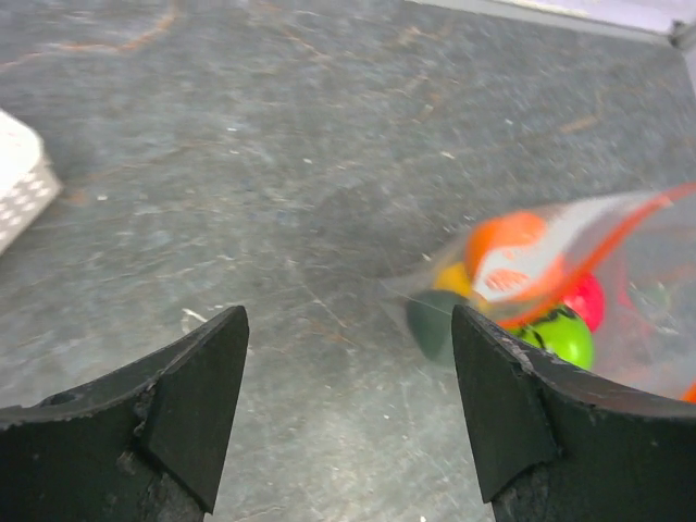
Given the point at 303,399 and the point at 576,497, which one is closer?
the point at 576,497

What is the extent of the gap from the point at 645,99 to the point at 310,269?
0.572m

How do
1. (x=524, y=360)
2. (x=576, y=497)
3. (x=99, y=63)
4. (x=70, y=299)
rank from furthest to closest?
1. (x=99, y=63)
2. (x=70, y=299)
3. (x=524, y=360)
4. (x=576, y=497)

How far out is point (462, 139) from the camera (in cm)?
49.8

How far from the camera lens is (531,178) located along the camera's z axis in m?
0.516

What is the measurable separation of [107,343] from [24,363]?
0.057 meters

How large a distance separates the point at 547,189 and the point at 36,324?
1.775 ft

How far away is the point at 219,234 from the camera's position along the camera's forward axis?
1.275 ft

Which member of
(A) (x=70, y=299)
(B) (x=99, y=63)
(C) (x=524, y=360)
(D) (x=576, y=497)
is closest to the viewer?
(D) (x=576, y=497)

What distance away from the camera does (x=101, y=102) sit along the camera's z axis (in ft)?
1.262

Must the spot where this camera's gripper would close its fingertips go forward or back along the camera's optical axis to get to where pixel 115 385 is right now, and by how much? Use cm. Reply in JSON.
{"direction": "back", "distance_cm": 6.7}

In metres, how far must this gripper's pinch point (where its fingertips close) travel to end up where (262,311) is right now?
0.250

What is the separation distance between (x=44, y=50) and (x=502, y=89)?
1.628 feet

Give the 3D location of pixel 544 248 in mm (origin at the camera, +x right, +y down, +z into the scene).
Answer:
(141, -9, 314)

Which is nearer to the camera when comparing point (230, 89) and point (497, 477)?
point (497, 477)

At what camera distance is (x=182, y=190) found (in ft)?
1.271

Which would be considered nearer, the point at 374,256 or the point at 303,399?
the point at 303,399

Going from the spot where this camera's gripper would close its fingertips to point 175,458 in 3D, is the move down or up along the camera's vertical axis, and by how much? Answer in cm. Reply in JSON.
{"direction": "down", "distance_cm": 2.2}

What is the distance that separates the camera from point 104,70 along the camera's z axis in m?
0.392

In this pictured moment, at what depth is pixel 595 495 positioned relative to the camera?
0.064 m

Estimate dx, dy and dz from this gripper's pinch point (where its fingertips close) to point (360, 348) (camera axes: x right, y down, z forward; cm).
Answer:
(0.8, 6.4, 25.3)

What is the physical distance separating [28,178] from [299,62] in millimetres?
281

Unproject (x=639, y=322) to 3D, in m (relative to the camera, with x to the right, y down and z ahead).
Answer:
(0.350, 0.076, 0.515)

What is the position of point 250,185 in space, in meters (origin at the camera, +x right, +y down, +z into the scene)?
(-0.100, -0.072, 0.408)

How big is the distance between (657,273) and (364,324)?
407 mm

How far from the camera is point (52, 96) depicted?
0.373 m

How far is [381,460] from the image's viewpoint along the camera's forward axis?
383mm
